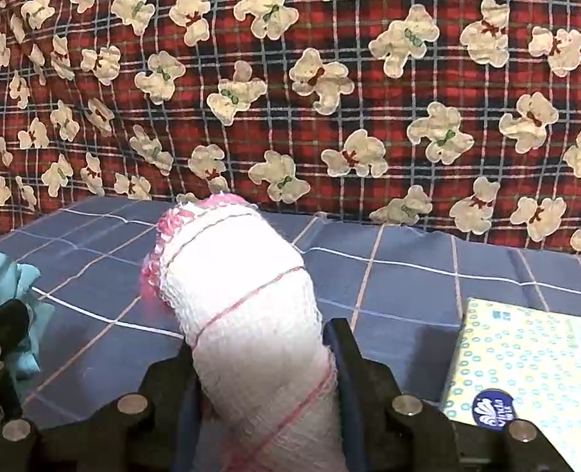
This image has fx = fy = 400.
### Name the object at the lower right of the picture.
a pale yellow patterned box

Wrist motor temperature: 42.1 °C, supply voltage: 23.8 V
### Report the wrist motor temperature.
The wrist motor temperature is 42.1 °C.

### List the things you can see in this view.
A rolled white cloth with pink edging, a teal cloth, a pale patterned box, black gripper parts, a blue checked cloth and a plaid fabric with bears on it.

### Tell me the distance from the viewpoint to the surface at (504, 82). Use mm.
367 millimetres

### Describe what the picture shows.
A rolled white cloth with pink trim stands up close to the camera between black gripper parts, over a blue checked surface with a teddy bear plaid fabric behind it.

